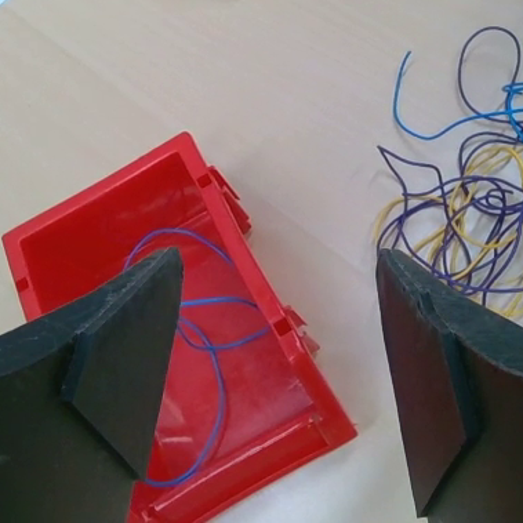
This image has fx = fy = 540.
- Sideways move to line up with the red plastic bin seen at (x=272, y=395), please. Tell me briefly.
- Around 10mm left.
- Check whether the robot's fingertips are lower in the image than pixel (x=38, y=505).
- No.
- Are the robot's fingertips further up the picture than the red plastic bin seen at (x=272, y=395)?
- Yes.
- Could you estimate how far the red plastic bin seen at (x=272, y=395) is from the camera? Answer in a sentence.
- It's 312mm away.
